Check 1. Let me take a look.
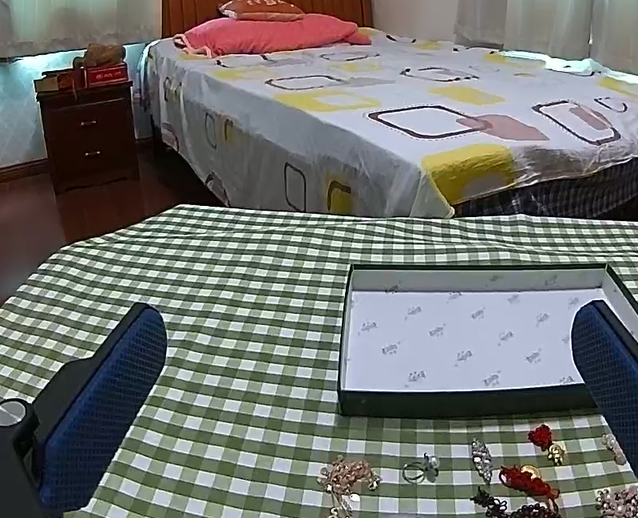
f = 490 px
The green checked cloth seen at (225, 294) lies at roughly 23.5 inches from the camera.
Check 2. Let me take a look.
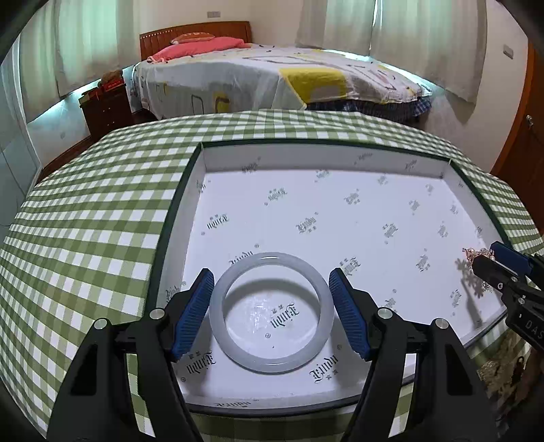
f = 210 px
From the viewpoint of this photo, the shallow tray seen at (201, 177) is 7.6 inches away.
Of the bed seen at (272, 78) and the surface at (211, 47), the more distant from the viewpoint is the surface at (211, 47).
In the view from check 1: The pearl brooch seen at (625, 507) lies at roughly 11.9 inches from the camera.
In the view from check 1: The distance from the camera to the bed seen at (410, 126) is 38.2 inches.
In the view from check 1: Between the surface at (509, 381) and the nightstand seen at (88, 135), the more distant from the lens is the nightstand seen at (88, 135).
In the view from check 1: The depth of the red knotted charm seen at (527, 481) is 13.3 inches.
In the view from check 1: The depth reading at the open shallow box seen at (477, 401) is 15.9 inches.
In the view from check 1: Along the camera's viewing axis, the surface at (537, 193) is 37.7 inches out.
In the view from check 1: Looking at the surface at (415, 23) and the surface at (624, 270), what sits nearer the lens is the surface at (624, 270).
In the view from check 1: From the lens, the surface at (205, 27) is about 87.4 inches away.
